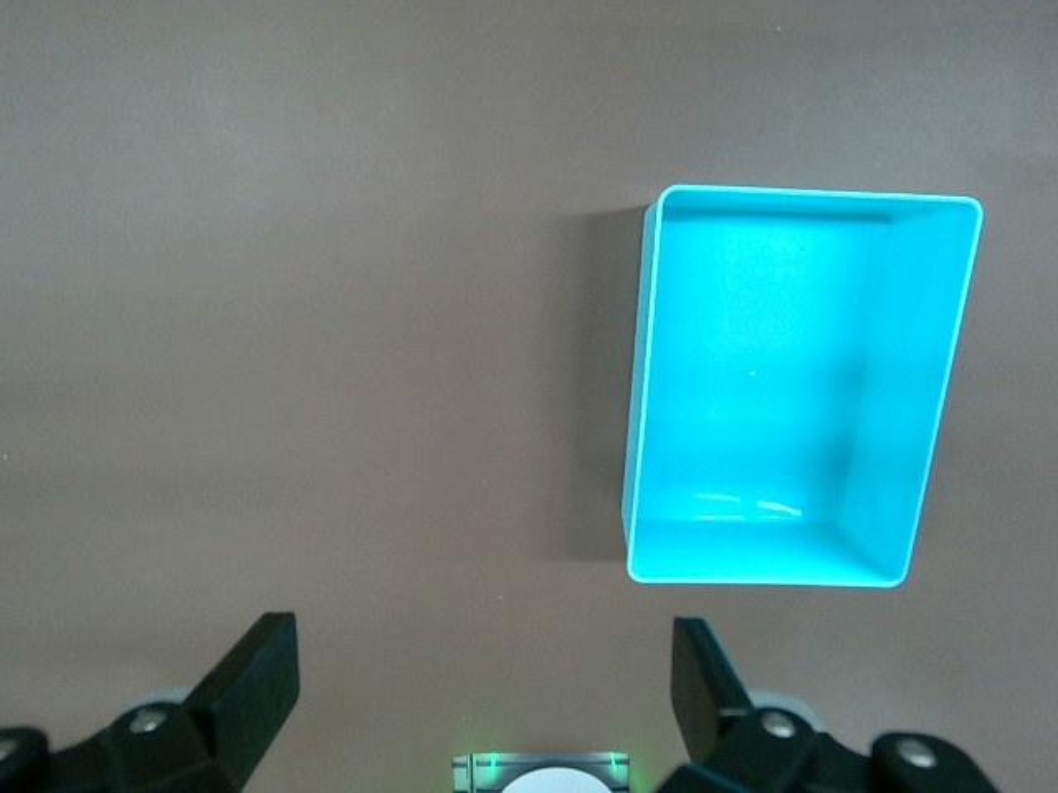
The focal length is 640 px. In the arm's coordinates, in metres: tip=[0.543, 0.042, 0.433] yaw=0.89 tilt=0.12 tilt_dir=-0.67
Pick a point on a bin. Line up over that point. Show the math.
Bin: pixel (642, 397)
Spot straight below the gripper: (515, 354)
Gap right in the image ≈ 0.101 m
Gap up in the image ≈ -0.021 m
Image right, in the arm's axes = (cos(yaw), sin(yaw)) = (cos(0.89), sin(0.89)) = (0.629, 0.777)
Image up, in the arm's axes = (-sin(yaw), cos(yaw)) = (-0.777, 0.629)
Move = gap right × image right + gap up × image up = 0.101 × (0.629, 0.777) + (-0.021) × (-0.777, 0.629) = (0.080, 0.065) m
Goal = tip + move = (0.543, 0.042) + (0.080, 0.065) = (0.623, 0.107) m
Length of the move = √(0.080² + 0.065²) = 0.103 m
Already lined up (within 0.02 m)? 0.103 ≥ 0.02, so no
